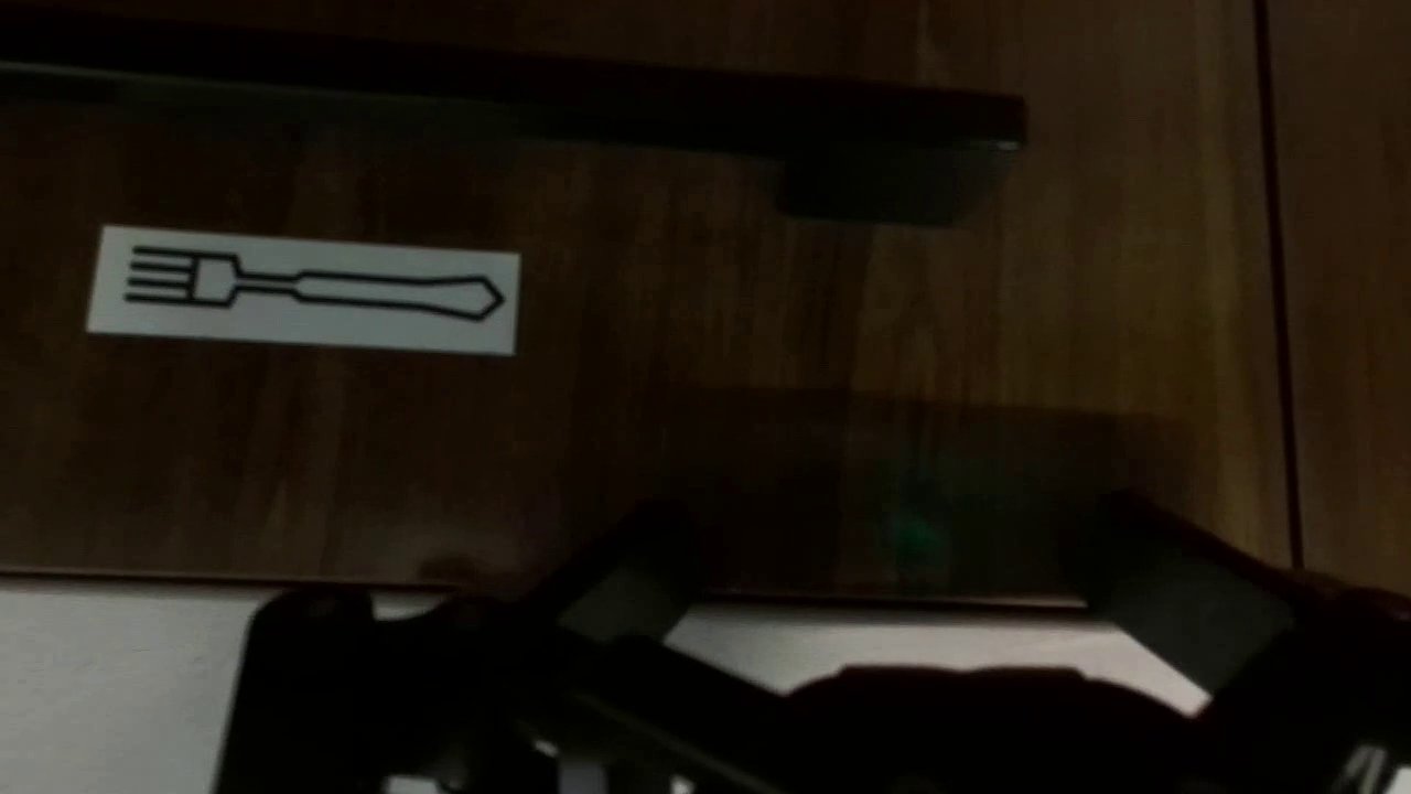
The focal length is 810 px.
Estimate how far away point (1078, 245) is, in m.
0.158
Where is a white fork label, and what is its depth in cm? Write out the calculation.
Pixel: (303, 289)
Opposite edges: (94, 278), (518, 302)
Size in pixels = √((518 − 94)² + (302 − 278)²) = 425 px
Actual size ≈ 7.3 cm
Depth = focal length × actual size ÷ size in pixels = 810 × 7.3 ÷ 425 = 13.9 cm
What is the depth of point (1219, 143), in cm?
16.4
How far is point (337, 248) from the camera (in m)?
0.145
